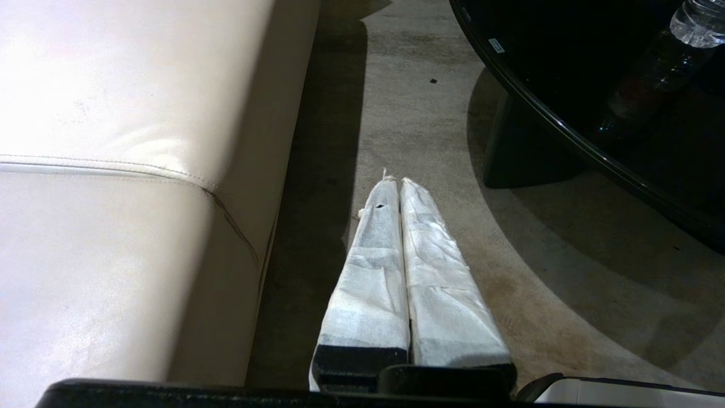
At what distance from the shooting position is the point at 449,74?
3.352ft

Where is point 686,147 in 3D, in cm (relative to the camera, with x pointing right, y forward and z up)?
(37.9, 41.9, 7.6)

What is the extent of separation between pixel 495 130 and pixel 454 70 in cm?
44.2

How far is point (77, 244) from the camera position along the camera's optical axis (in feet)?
0.994

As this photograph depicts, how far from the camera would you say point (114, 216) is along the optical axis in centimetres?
31.8

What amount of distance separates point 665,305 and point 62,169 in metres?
0.994

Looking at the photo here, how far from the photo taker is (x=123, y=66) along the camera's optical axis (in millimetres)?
401

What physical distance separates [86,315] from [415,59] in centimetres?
100.5

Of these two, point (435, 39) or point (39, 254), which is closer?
point (39, 254)

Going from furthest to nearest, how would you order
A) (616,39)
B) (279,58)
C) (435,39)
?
(435,39) > (279,58) > (616,39)

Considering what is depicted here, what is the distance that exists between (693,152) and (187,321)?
1.828ft

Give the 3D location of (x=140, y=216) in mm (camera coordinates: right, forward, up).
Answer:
(-195, 321, -3)

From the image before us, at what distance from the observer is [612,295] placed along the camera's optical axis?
2.391ft

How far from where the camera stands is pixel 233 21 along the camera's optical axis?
0.442m

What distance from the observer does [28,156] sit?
1.145 ft

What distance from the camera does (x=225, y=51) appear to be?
16.46 inches

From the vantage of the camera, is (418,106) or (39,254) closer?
(39,254)
